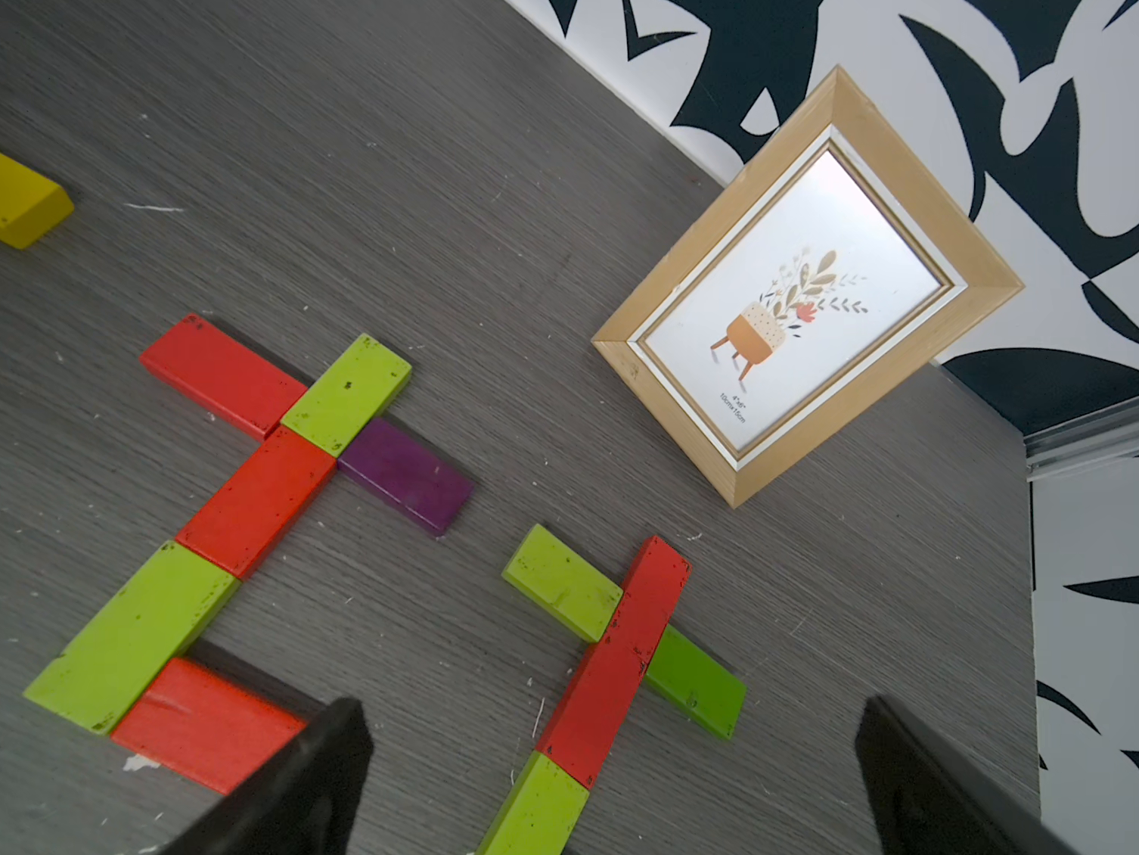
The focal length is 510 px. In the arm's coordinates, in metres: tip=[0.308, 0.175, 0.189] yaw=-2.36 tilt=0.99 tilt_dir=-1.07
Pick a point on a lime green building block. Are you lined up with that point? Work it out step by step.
Lime green building block: pixel (546, 570)
Where the gripper would land if it went straight down: (482, 713)
Error right in the picture ≈ 0.022 m
Error up in the picture ≈ 0.062 m
Picture right, in the arm's axes = (cos(yaw), sin(yaw)) = (cos(-2.36), sin(-2.36)) = (-0.710, -0.704)
Picture up, in the arm's axes = (-sin(yaw), cos(yaw)) = (0.704, -0.710)
Move = error right × picture right + error up × picture up = 0.022 × (-0.710, -0.704) + 0.062 × (0.704, -0.710) = (0.028, -0.060) m
Goal = tip + move = (0.308, 0.175) + (0.028, -0.060) = (0.336, 0.115) m
Length of the move = √(0.028² + (-0.060)²) = 0.066 m
Lined up (within 0.02 m)? 0.066 ≥ 0.02, so no
